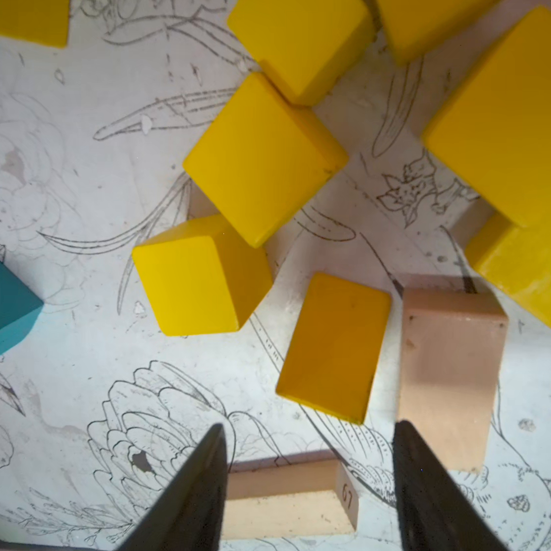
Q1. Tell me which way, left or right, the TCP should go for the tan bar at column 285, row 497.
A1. Left for the tan bar at column 285, row 497.

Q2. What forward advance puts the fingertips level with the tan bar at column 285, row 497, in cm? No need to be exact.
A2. The tan bar at column 285, row 497: 2 cm.

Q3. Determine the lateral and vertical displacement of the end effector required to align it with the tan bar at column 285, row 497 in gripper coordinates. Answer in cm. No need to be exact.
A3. Go 1 cm left and 7 cm down.

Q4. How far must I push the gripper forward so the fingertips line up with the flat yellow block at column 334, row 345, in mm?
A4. The flat yellow block at column 334, row 345: 25 mm.

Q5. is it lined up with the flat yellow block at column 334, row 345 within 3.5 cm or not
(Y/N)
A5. Y

